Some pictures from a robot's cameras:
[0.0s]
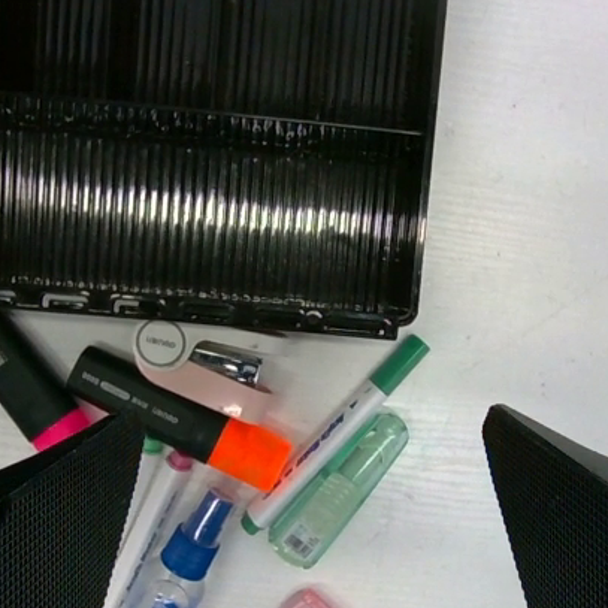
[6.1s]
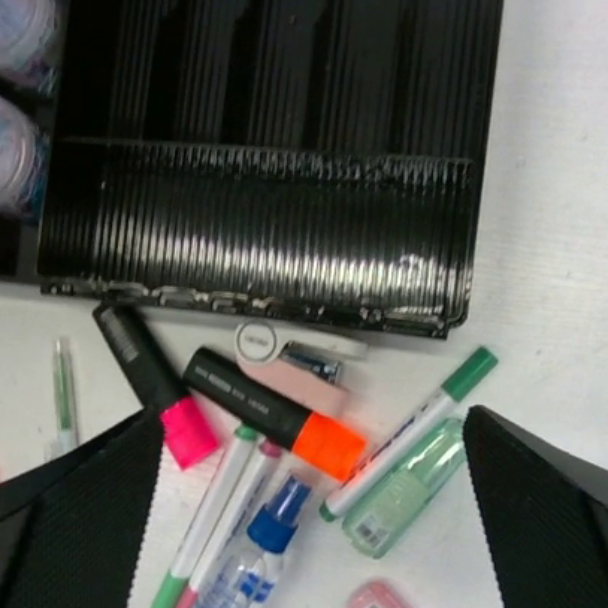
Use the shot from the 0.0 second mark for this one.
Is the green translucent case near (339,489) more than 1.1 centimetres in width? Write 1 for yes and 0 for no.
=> 1
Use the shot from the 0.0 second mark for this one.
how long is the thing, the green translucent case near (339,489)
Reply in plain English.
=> At its longest, the green translucent case near (339,489) measures roughly 8.5 centimetres.
